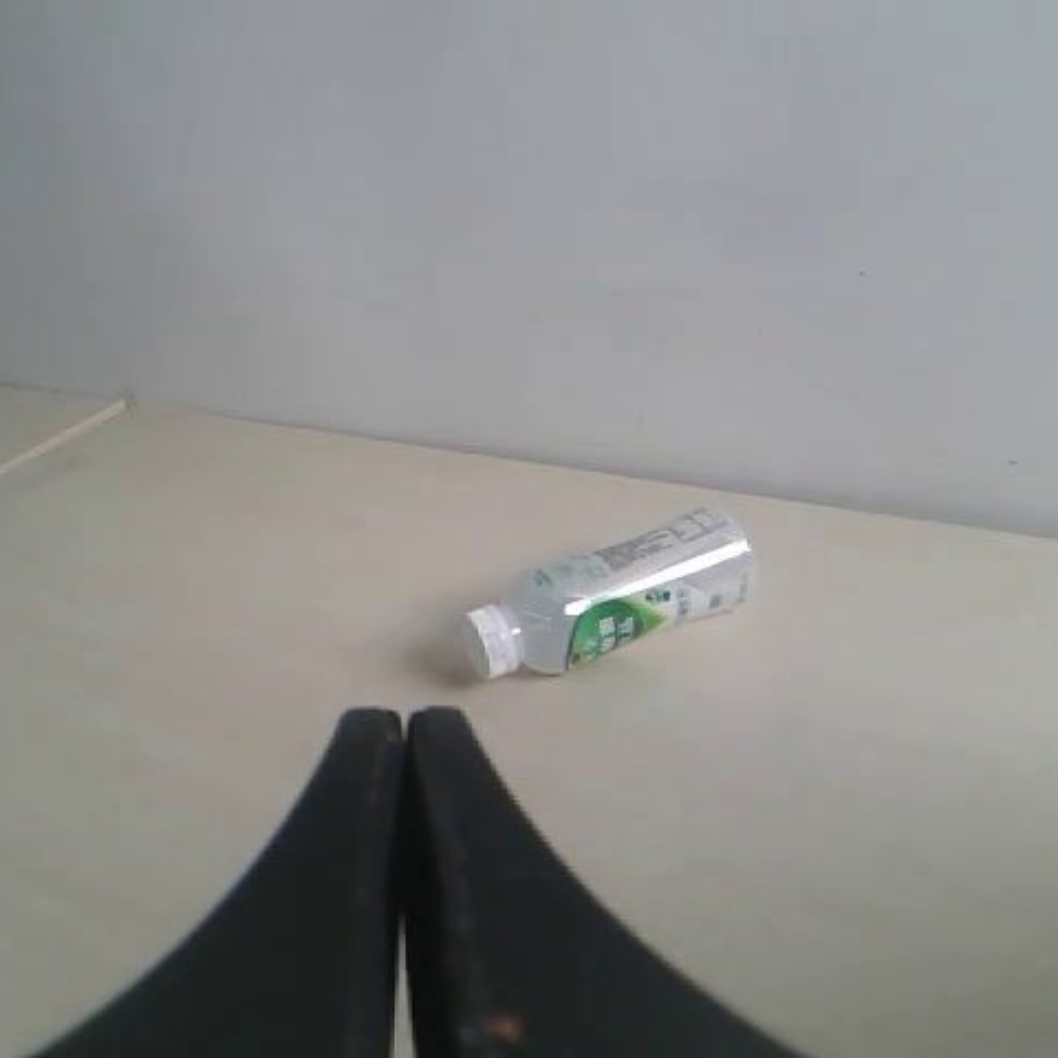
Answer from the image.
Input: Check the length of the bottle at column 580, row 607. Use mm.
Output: 178 mm
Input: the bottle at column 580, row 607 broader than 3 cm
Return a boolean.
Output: True
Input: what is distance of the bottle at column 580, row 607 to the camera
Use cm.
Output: 61.4 cm
